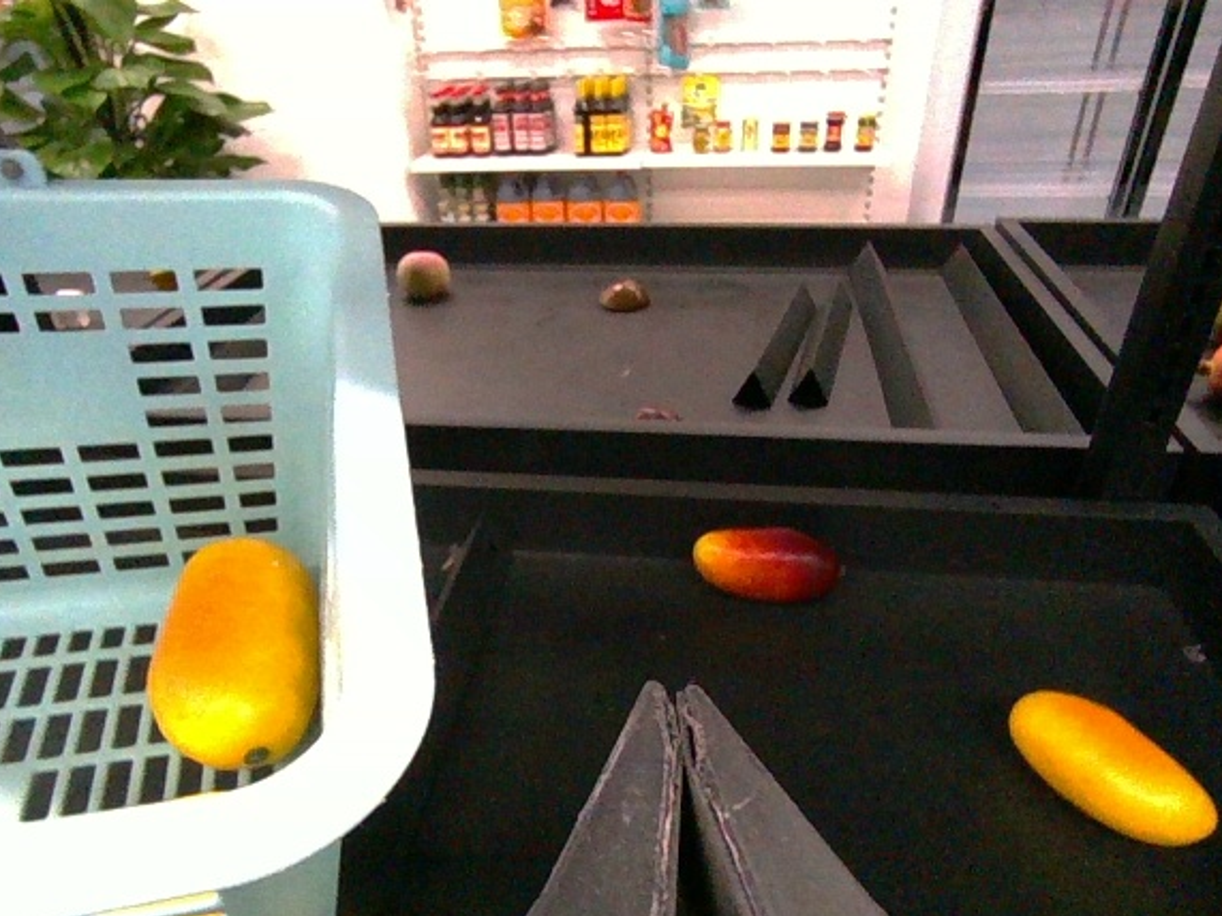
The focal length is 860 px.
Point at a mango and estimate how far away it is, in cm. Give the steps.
Position in the image: (775, 566)
Endpoints: (696, 565), (839, 565)
Size in pixels = 839 - 696 = 143 px
Physical size: about 12.2 cm
Distance from the camera = focal length * physical size / size in pixels = 860 * 12.2 / 143 = 73.4 cm
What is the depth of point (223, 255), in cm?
33.1
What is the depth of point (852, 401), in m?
1.043
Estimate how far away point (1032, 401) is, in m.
0.987
